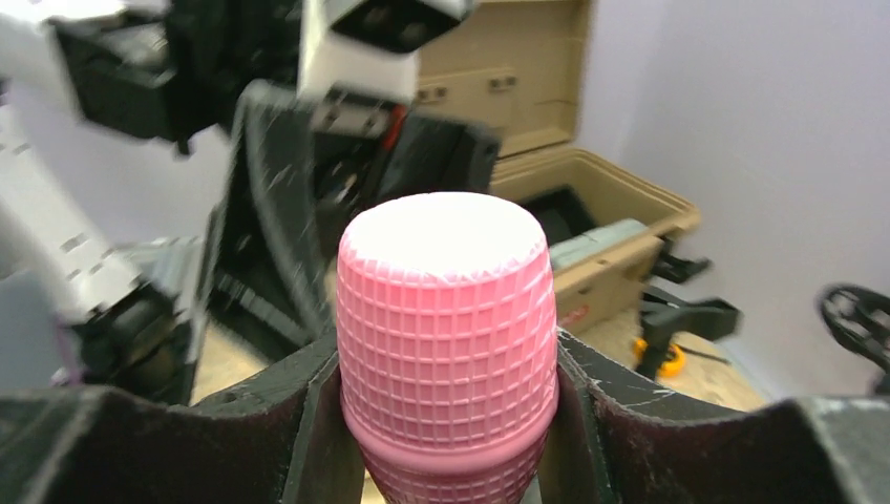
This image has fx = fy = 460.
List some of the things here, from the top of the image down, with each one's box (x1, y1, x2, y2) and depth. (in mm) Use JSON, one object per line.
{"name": "tan plastic tool case", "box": [417, 0, 700, 332], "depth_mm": 655}
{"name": "orange round object", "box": [633, 339, 686, 378], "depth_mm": 610}

